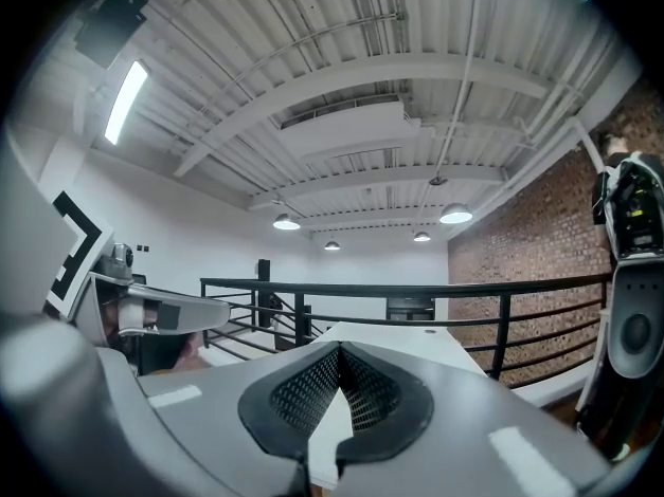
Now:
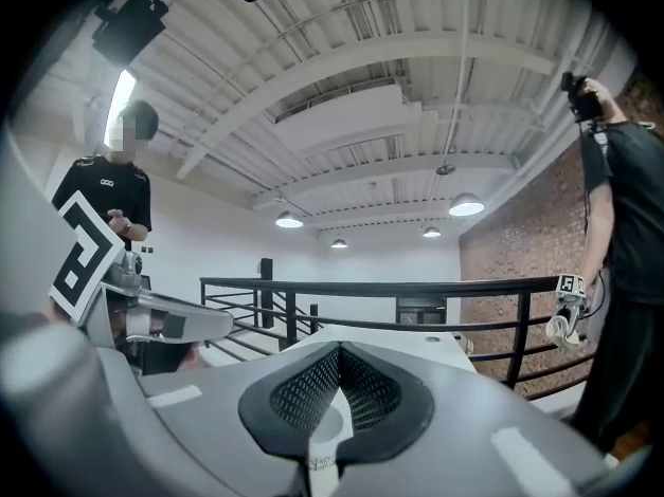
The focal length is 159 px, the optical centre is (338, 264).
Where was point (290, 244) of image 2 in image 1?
[285, 245]
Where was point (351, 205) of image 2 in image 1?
[345, 209]
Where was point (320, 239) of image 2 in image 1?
[313, 241]
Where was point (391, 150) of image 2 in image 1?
[388, 160]
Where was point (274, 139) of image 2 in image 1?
[278, 143]
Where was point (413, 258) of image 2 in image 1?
[403, 261]
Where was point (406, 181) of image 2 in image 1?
[399, 188]
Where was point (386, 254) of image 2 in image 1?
[377, 257]
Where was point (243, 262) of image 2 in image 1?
[237, 263]
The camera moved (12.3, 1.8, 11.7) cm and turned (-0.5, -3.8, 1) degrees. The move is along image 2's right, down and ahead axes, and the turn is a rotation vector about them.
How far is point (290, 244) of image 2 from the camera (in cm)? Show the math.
Same point in image 1: (285, 245)
Lens distortion: small
Without the rotation = (285, 245) rotated by (0.5, 3.8, -1) degrees = (296, 245)
Parallax in x = 296 − 290 = 6 px, too small to triangulate
Depth by eye ≈ 554.4 cm
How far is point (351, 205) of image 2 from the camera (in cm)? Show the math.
Same point in image 1: (345, 209)
Lens distortion: small
Without the rotation = (345, 209) rotated by (0.5, 3.8, -1) degrees = (355, 207)
Parallax in x = 355 − 351 = 4 px, too small to triangulate
Depth by eye ≈ 474.3 cm
